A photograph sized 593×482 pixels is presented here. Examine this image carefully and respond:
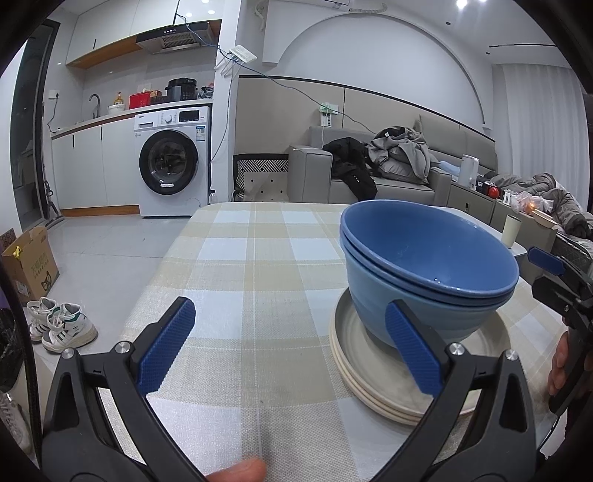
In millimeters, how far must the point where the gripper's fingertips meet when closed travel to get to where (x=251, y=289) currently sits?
214

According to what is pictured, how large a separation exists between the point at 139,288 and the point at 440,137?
3795mm

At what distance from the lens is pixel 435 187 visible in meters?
1.995

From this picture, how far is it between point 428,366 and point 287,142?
2.464 m

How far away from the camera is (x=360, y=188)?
1869 millimetres

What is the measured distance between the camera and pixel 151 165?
5.876ft

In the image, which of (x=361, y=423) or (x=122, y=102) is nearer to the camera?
(x=361, y=423)

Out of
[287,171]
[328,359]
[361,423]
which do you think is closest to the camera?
[361,423]

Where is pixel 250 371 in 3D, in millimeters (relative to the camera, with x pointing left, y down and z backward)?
(37, 142, -204)

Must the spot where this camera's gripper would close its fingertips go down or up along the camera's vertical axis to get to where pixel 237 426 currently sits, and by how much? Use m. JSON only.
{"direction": "down", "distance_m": 0.135}

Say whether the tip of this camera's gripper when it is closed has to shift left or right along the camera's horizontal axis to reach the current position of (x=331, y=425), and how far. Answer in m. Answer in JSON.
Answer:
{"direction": "right", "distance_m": 0.041}

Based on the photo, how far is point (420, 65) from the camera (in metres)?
2.057

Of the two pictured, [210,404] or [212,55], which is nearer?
[210,404]

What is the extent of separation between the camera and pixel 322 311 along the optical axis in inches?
11.69

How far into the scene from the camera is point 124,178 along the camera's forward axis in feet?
6.132

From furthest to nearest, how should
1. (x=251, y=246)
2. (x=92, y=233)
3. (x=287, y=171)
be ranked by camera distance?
(x=287, y=171) → (x=92, y=233) → (x=251, y=246)

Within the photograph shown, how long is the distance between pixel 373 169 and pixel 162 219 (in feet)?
7.306

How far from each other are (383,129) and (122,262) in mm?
2997

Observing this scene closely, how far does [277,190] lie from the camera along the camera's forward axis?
8.158 ft

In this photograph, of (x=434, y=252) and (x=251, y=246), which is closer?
(x=434, y=252)

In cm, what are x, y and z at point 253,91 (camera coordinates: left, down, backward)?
(34.3, -152.6, -202.4)

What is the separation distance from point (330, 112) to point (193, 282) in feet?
8.039

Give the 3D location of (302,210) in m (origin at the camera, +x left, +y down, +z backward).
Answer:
(-0.051, -0.075, -0.680)

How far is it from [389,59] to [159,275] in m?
3.275

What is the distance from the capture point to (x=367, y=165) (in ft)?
7.248

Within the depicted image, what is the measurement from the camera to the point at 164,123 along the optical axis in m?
1.660

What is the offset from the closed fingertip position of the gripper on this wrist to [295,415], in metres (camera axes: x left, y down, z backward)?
(-0.009, 0.129, -0.028)
